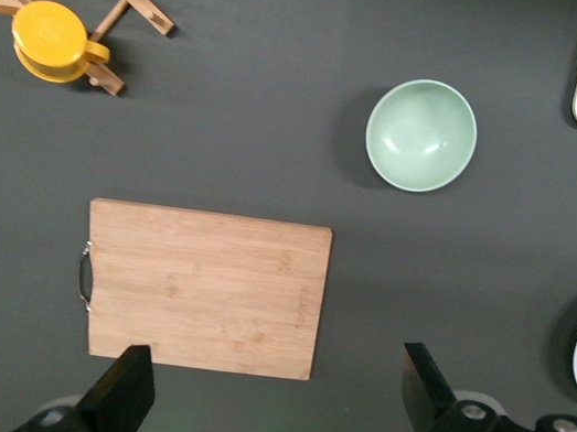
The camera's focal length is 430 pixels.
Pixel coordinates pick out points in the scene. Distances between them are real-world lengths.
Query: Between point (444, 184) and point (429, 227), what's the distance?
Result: Around 88 millimeters.
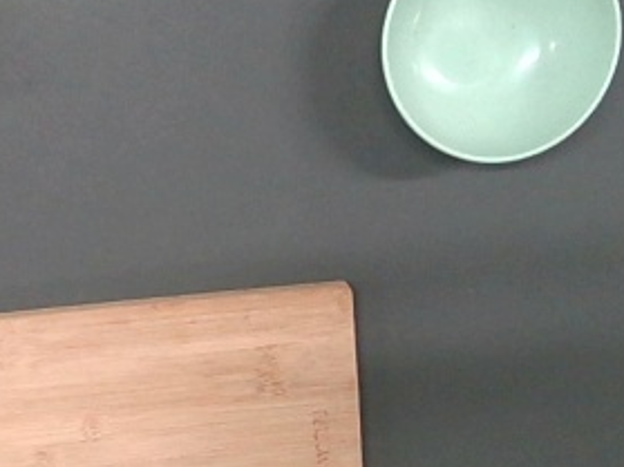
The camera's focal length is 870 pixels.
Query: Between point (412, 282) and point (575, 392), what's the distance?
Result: Around 140 millimeters.
